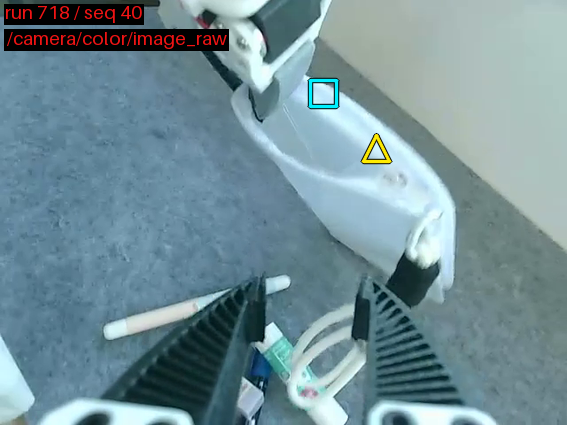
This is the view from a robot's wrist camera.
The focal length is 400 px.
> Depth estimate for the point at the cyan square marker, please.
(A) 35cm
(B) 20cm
B
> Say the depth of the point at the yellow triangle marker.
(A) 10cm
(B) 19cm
B
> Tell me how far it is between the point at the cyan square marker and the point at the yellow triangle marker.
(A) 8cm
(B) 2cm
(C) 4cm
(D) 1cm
C
